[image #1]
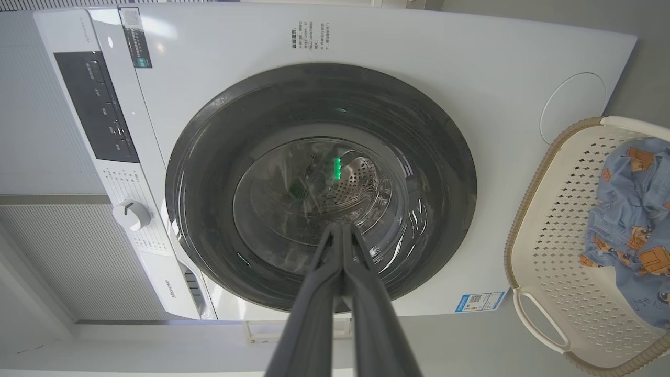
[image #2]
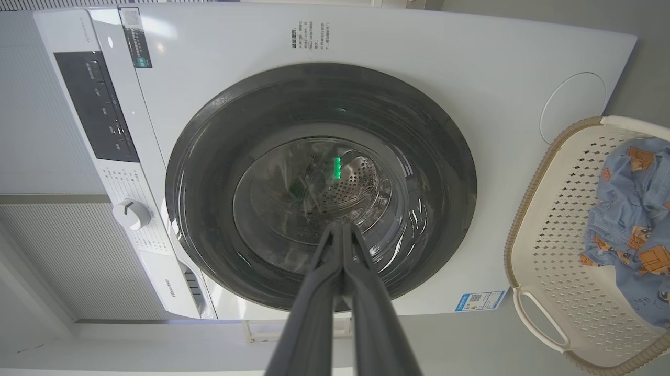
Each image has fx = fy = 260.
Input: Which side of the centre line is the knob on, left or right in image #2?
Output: left
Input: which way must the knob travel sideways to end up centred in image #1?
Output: right
